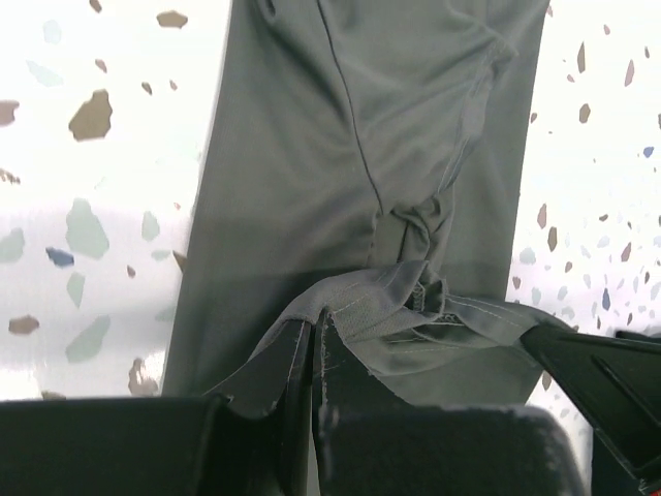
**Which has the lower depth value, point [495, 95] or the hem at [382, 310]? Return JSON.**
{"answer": "hem at [382, 310]"}

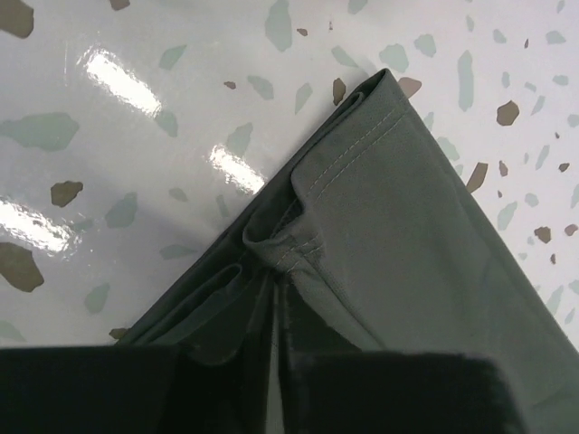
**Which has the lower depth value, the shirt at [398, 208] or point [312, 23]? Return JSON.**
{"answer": "point [312, 23]"}

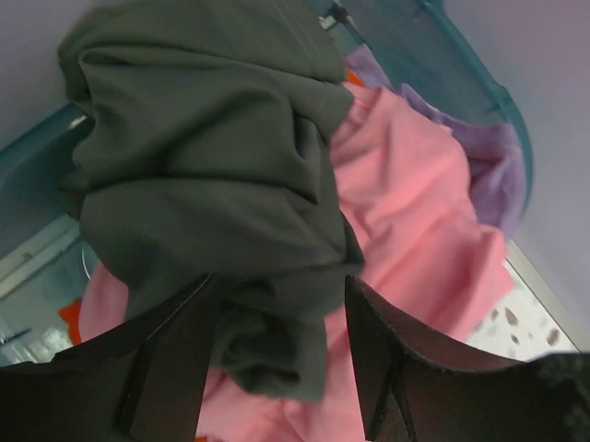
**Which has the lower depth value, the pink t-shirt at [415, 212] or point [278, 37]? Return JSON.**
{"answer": "point [278, 37]"}

